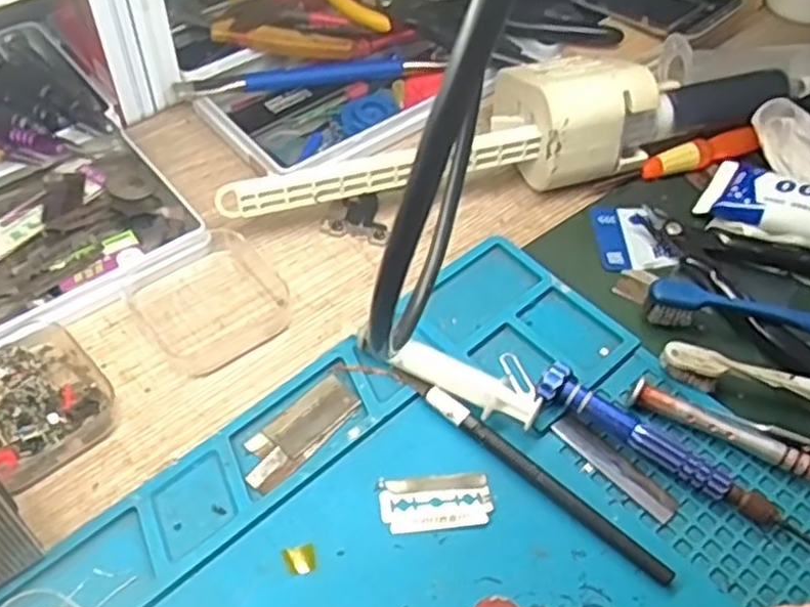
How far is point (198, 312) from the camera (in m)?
0.343
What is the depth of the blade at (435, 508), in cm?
29.7
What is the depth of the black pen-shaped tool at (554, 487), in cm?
30.1
